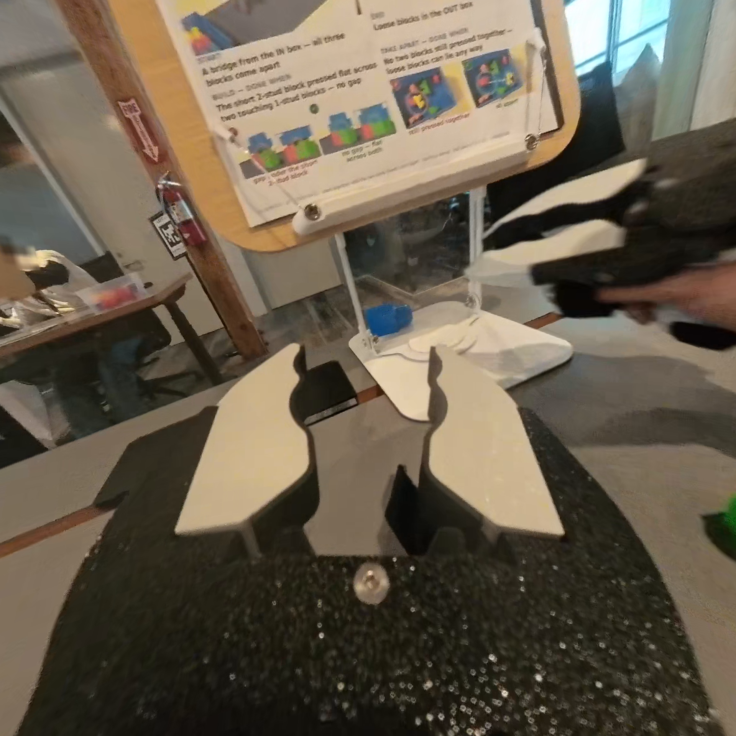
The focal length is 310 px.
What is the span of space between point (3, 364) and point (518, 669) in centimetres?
203.2

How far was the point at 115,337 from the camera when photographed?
132.9 cm

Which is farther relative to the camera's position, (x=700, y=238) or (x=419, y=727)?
(x=700, y=238)

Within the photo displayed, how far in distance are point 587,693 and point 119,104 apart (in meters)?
2.560

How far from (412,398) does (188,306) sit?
3.738 m

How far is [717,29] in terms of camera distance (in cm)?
244.1

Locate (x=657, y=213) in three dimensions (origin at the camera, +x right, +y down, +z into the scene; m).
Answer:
(0.130, -0.069, 0.139)

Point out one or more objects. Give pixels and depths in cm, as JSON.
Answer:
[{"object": "grey bench", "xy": [597, 458], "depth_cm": 18.3}]

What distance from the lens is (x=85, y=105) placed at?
2542mm

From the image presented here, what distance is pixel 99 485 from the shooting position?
298mm

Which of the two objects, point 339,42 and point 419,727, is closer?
point 419,727

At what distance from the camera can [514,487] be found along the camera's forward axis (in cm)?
6.9

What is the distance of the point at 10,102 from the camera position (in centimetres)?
241.7

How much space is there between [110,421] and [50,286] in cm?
69.1

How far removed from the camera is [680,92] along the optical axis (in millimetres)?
2749

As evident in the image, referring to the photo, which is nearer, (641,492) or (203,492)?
(203,492)

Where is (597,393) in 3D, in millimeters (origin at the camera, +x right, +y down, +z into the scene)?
(167, 19, 226)

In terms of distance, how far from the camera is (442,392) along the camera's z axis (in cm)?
9.8
